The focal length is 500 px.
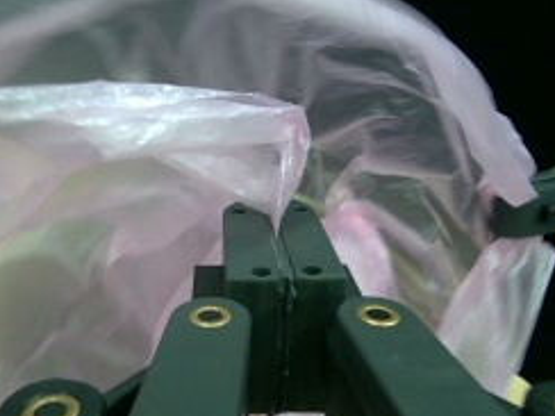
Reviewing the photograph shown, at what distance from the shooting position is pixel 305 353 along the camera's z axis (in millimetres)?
82

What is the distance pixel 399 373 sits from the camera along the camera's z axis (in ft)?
0.198

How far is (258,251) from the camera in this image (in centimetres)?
9.0

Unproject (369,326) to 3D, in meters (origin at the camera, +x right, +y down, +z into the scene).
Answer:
(0.013, 0.017, 0.071)

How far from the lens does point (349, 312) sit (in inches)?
2.91

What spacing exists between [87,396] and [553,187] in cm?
24.8

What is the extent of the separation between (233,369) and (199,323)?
0.036 ft

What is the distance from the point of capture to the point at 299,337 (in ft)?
0.267

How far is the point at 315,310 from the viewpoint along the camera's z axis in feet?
0.265

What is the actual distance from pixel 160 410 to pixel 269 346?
0.030 metres

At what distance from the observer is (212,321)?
0.071 m

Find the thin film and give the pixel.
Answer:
(85, 173)

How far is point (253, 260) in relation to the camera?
0.282ft

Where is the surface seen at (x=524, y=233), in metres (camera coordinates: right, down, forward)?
(0.116, 0.012, 0.247)
